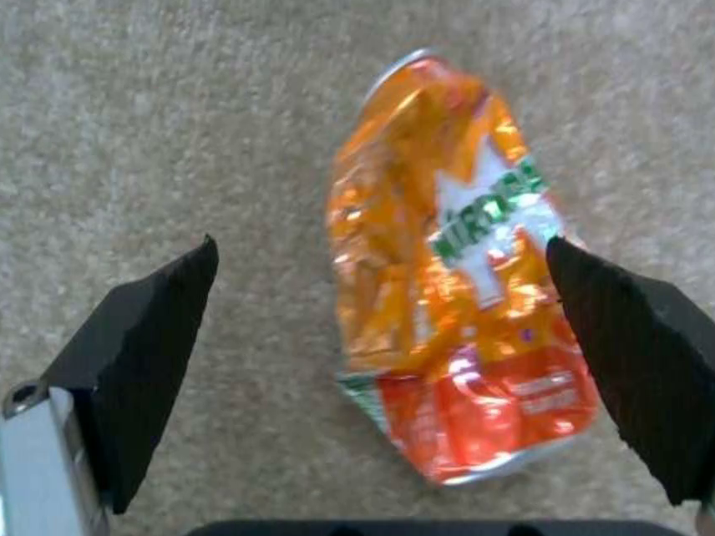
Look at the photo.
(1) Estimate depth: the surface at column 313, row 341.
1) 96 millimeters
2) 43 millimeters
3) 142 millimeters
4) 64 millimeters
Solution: 3
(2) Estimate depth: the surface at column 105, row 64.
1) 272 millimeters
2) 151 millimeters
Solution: 2
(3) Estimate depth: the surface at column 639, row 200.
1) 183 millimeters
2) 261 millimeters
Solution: 1
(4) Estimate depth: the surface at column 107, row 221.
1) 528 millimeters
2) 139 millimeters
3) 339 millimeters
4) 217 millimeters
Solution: 2
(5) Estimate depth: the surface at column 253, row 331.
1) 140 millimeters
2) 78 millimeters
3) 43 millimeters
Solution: 1
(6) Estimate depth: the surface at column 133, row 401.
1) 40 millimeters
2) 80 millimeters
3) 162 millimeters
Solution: 2
